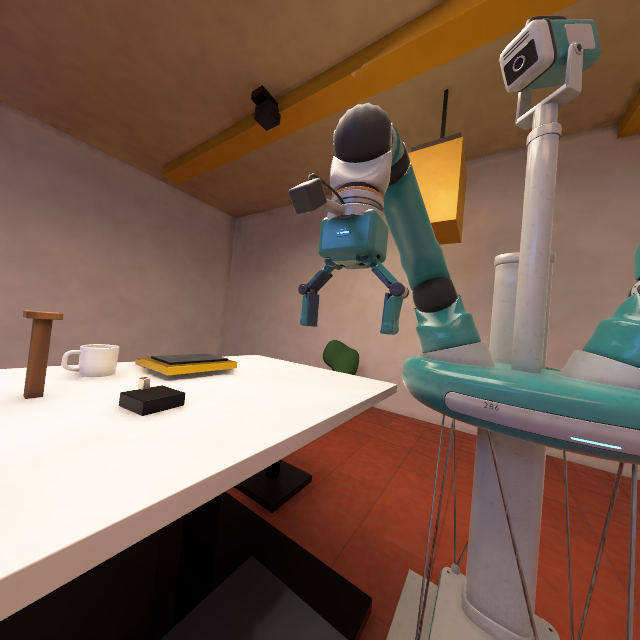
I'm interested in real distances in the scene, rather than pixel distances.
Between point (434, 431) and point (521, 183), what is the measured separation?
2.77 m

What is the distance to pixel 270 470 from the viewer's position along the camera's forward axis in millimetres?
1520

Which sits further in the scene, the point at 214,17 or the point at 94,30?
the point at 94,30

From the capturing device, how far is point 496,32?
1558 millimetres

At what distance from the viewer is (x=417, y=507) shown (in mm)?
1450

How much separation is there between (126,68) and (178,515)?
11.338 feet

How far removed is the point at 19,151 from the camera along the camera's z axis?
2.83 m

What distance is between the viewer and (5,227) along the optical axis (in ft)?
9.13

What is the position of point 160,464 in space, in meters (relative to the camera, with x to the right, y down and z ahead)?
(-0.221, 0.200, 0.342)

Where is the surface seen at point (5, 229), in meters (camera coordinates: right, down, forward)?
(-3.541, -1.019, 2.785)

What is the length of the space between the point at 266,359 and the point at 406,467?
4.605ft

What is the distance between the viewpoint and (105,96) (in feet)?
8.19

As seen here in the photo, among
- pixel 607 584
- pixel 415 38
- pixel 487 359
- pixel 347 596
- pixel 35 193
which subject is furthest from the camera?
pixel 35 193

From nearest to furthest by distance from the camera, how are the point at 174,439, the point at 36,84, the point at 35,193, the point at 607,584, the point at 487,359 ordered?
the point at 174,439 → the point at 487,359 → the point at 607,584 → the point at 36,84 → the point at 35,193

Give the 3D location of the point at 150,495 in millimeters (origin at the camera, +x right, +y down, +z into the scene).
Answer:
(-194, 201, 283)

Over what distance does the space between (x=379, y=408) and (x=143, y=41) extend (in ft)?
13.79

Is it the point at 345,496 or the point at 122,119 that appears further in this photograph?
the point at 122,119

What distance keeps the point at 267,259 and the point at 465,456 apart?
159.77 inches

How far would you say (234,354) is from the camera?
4931 millimetres

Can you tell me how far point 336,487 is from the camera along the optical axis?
1.56 meters

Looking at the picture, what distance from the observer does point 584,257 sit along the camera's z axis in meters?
2.30

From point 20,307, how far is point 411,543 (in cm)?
449.4

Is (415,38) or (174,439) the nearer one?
(174,439)
